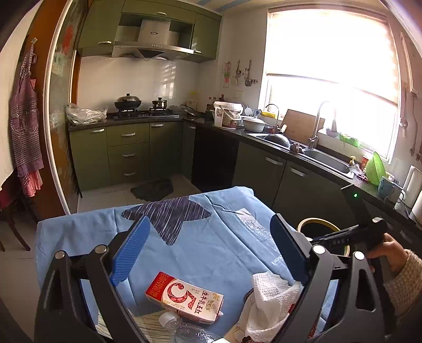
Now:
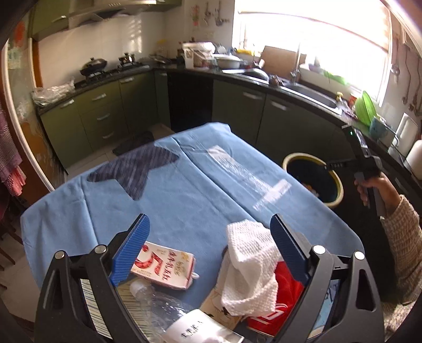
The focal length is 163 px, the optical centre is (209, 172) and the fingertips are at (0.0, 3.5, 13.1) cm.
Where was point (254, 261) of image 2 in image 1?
[275, 301]
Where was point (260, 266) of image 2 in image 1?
[280, 305]
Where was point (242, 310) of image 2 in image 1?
[264, 338]
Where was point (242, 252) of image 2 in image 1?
[265, 294]
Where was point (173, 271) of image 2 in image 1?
[205, 307]
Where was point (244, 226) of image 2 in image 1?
[266, 276]
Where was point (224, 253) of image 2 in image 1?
[246, 297]
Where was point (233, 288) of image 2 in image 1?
[255, 322]
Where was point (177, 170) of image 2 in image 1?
[208, 225]
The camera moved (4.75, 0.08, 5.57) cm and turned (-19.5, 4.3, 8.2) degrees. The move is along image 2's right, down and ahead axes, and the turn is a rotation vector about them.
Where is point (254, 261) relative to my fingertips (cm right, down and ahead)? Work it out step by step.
Match in image 1: (275, 301)
Lens distortion: too large to triangulate
Depth ~ 15.5 cm
Right of the camera ~ 4.9 cm
Down from the camera ~ 9.8 cm
Offset = (right, down, depth) - fingertips = (4.9, 9.8, 15.5) - (0.0, 3.5, 13.1) = (4.9, 6.3, 2.4) cm
Would closing now pinch that exact spot? no
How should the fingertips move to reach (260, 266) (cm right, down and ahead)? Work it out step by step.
Match in image 1: (280, 305)
Lens distortion: too large to triangulate
Depth ~ 15.2 cm
Right of the camera ~ 5.7 cm
Down from the camera ~ 10.4 cm
Offset = (right, down, depth) - fingertips = (5.7, 10.4, 15.2) - (0.0, 3.5, 13.1) = (5.7, 6.9, 2.1) cm
Would closing now pinch that exact spot? no
